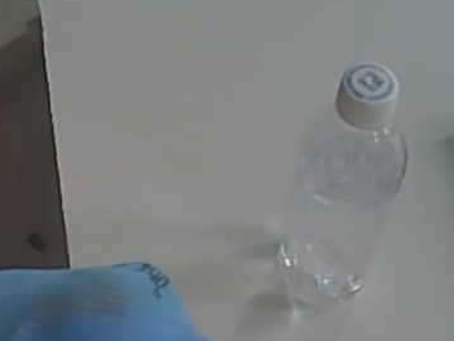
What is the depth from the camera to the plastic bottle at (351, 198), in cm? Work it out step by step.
Edge pixels: (373, 63), (322, 303)
True size parallel to the image plane ~ 15.3 cm
Size in the image = sqrt((373 - 322)**2 + (303 - 63)**2) = 245 px
Focal length ~ 800 px
Depth = focal length * true size / size in the image = 800 * 15.3 / 245 = 50.0 cm
